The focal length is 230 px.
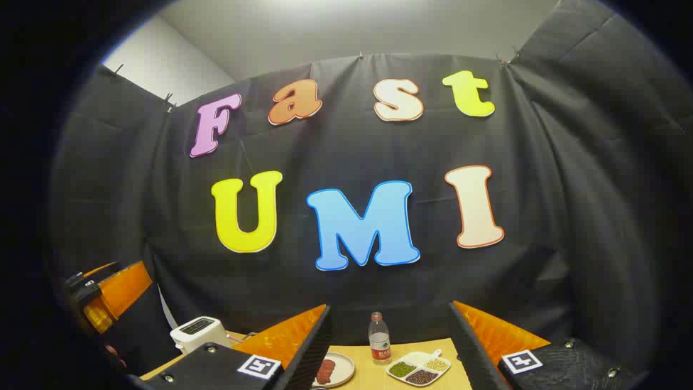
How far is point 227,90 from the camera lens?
0.982m

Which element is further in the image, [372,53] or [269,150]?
[372,53]

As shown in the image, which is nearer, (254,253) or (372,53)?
(254,253)

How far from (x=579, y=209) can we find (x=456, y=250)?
0.472 meters

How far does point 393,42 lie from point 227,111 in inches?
55.05

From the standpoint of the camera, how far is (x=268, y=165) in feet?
2.689

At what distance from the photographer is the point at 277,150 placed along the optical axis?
0.826m

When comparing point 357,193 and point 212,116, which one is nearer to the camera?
point 357,193

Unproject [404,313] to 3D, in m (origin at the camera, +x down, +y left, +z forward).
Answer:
(0.448, -0.181, 0.646)

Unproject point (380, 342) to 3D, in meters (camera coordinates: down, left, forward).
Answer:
(0.476, -0.079, 0.522)

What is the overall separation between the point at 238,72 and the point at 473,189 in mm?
2532

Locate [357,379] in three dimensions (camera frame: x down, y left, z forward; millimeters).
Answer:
(597, 0, 451)

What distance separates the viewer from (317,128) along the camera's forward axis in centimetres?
83.5

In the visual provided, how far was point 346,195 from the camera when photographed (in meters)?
0.768

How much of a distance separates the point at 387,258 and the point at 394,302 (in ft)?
0.566

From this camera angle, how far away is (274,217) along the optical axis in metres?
0.772

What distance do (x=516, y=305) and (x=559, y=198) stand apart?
0.460 m

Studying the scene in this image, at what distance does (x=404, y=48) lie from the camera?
1.429 meters

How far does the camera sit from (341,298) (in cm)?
70.0

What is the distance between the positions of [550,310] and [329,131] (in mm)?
1134

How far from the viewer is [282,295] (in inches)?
28.40
